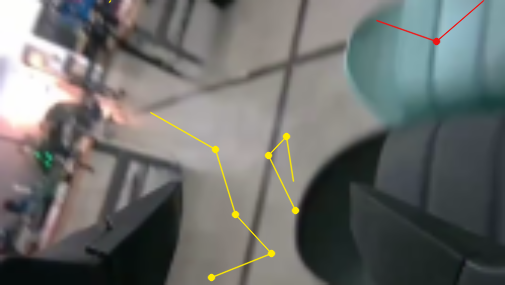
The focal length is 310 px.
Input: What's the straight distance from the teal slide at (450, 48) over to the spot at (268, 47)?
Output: The direct distance between the teal slide at (450, 48) and the spot at (268, 47) works out to 2.28 m.
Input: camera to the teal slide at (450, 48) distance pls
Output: The teal slide at (450, 48) sits 0.15 m from the camera.
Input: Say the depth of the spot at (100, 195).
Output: The spot at (100, 195) has a depth from the camera of 2.64 m.
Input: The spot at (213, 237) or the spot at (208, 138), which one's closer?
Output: In the depth comparison of the spot at (208, 138) and the spot at (213, 237), the closer one is the spot at (213, 237).
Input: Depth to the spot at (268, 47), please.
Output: Along the camera's viewing axis, the spot at (268, 47) is 2.33 m out.
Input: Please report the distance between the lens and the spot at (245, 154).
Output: The spot at (245, 154) appears at a camera distance of 2.16 m.
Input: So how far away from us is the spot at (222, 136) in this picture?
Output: By my estimate, the spot at (222, 136) is 2.47 m from the camera.
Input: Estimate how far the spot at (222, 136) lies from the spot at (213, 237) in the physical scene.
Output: Going straight from the spot at (213, 237) to the spot at (222, 136) covers 0.79 m.
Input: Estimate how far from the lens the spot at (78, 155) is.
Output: From the lens, the spot at (78, 155) is about 2.39 m away.
